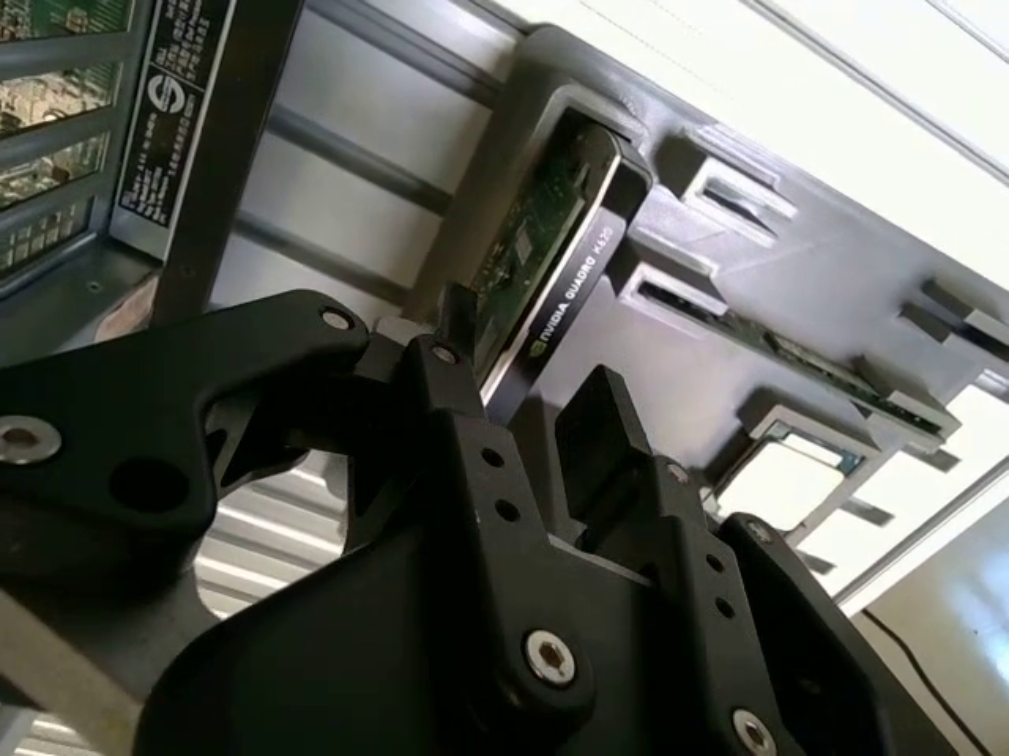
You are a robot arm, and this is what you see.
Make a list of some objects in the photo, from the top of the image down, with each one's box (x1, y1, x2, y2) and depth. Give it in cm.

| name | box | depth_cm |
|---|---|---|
| gray plastic tray | [407, 27, 1009, 542] | 22.5 |
| white rectangular module | [717, 441, 845, 531] | 25.8 |

